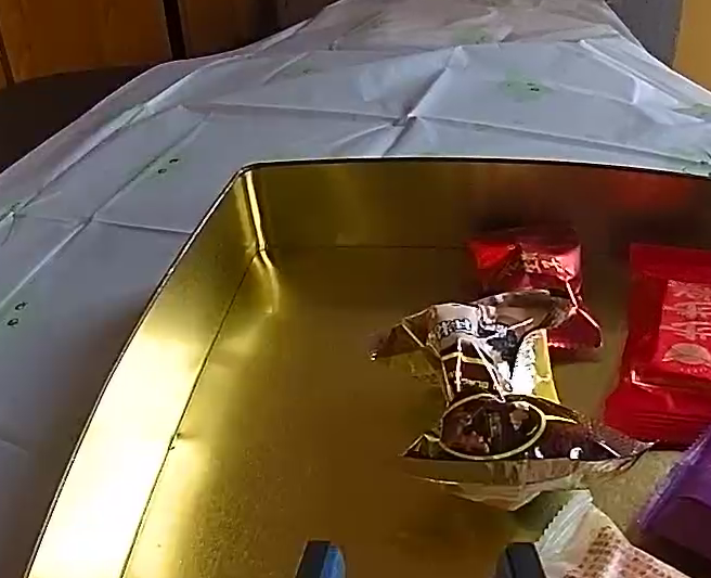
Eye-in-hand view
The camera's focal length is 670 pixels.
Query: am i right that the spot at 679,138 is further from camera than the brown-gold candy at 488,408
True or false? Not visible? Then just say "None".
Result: True.
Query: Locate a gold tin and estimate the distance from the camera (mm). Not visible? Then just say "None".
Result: 131,387, 231 mm
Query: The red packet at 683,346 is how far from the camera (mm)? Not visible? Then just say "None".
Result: 240 mm.
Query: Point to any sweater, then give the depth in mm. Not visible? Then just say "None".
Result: None
